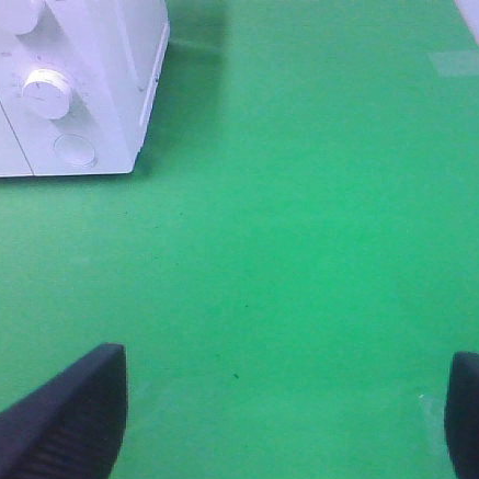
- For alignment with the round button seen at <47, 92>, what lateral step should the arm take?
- Left by 18.3 cm
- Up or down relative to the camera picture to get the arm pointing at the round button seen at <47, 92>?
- Up
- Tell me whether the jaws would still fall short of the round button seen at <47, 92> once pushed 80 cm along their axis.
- No
